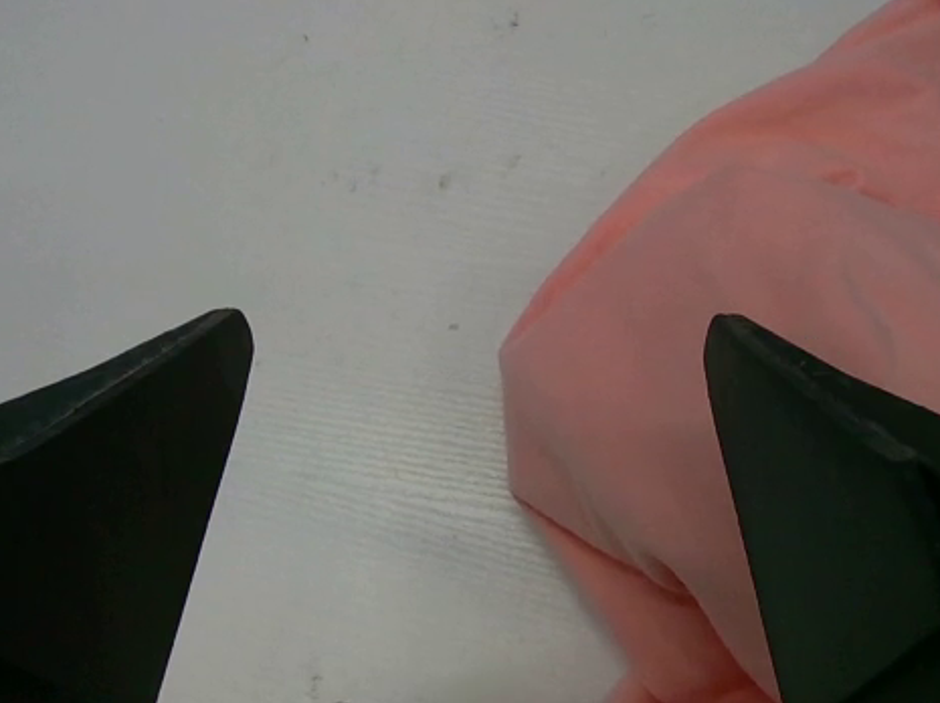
The distance from the fingertips to the salmon t-shirt at (837,287) is 10 cm.
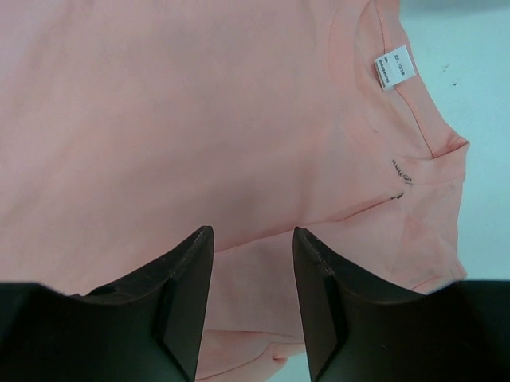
The distance from the fingertips to the white neck label at (394,67) is 18 cm.
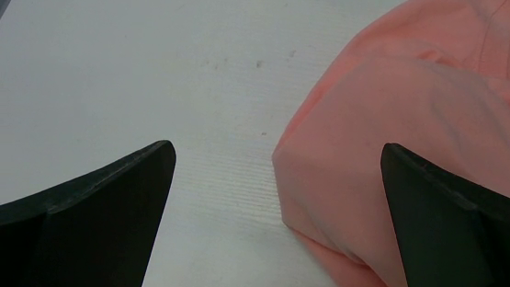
The distance from the fingertips to the crumpled salmon-orange cotton t-shirt at (432,131) is 9 cm.
